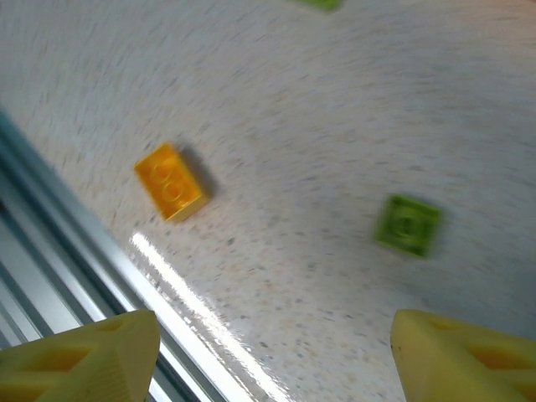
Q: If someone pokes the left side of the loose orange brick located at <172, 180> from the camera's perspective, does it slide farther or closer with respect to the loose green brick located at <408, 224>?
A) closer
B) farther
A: A) closer
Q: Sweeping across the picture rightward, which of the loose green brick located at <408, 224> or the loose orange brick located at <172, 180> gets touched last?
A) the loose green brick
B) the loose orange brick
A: A) the loose green brick
